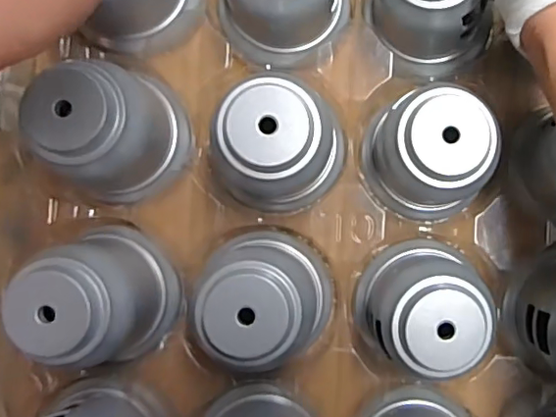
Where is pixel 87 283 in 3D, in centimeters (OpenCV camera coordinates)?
(-10.2, 4.1, 32.9)

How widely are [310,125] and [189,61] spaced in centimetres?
13.6

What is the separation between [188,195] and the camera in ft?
1.338

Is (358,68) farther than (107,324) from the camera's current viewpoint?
Yes

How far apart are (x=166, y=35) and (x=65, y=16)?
221mm

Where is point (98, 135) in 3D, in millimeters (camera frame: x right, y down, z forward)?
(-98, -41, 334)

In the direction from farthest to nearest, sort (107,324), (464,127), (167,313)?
(167,313) > (107,324) > (464,127)

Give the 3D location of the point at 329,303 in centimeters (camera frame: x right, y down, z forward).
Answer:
(3.8, 6.7, 38.8)

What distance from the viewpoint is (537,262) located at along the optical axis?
35.6 cm

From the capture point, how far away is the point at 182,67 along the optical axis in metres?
0.412

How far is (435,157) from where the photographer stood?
30.4cm

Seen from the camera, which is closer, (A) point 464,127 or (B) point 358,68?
(A) point 464,127

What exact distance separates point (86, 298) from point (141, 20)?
197 millimetres

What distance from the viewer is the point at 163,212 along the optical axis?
40.4cm

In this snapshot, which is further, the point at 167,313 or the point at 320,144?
the point at 167,313

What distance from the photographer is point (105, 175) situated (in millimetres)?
357

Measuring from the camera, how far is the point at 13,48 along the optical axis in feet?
0.650

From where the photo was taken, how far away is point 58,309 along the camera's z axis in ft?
1.070

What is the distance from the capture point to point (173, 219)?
407 mm

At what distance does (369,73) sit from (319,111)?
9.7 cm

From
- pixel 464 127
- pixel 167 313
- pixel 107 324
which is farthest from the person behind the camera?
pixel 167 313

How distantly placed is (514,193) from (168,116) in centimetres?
24.7
